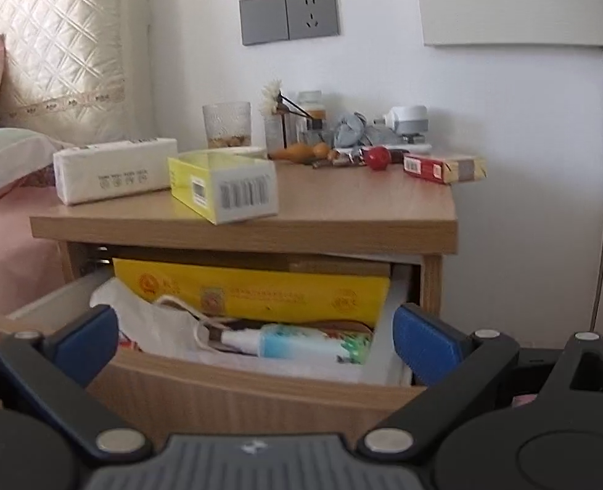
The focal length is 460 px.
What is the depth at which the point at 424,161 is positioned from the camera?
1.444ft

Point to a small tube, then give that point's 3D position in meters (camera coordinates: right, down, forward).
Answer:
[298,343], at (-0.001, 0.079, 0.364)

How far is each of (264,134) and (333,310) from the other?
44.4 centimetres

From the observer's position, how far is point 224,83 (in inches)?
30.30

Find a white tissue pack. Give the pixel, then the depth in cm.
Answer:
(110,179), 45.2 cm

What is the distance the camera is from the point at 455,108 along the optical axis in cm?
69.0

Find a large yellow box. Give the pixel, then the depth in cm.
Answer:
(249,296), 41.3 cm

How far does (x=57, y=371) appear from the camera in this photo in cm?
7.3

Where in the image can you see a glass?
(227, 124)

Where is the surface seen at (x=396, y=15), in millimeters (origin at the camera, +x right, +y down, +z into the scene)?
(161, -367, 667)

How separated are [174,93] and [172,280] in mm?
498

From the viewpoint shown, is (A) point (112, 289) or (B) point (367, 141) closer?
(A) point (112, 289)

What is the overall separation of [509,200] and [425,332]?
68.4cm

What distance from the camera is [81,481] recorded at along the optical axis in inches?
1.93

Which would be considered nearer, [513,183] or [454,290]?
[513,183]

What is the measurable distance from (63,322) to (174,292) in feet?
0.37

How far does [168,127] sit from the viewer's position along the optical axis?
816mm

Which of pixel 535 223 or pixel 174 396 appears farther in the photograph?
pixel 535 223

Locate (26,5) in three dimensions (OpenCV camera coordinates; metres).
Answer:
(-0.523, -0.454, 0.677)

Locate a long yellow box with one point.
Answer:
(224, 185)

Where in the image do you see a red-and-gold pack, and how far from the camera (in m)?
[443, 170], 0.408 m

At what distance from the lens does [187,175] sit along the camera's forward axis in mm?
375

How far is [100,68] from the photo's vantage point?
2.235ft
